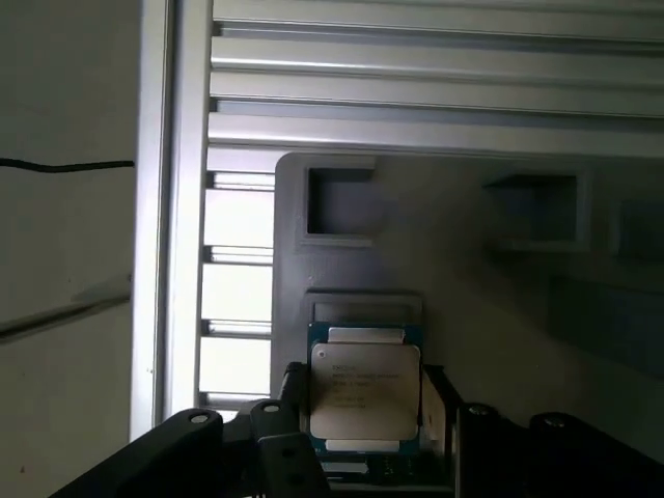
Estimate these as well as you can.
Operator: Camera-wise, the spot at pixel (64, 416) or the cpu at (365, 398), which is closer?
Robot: The cpu at (365, 398).
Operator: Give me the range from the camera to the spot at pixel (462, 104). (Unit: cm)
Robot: 21.6 centimetres.
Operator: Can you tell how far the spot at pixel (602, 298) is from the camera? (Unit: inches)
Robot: 6.7 inches.
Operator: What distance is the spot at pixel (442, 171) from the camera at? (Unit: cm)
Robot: 21.1 centimetres.
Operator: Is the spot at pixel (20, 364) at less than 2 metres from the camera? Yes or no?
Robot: Yes.
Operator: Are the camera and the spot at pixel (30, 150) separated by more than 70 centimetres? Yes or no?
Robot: Yes.
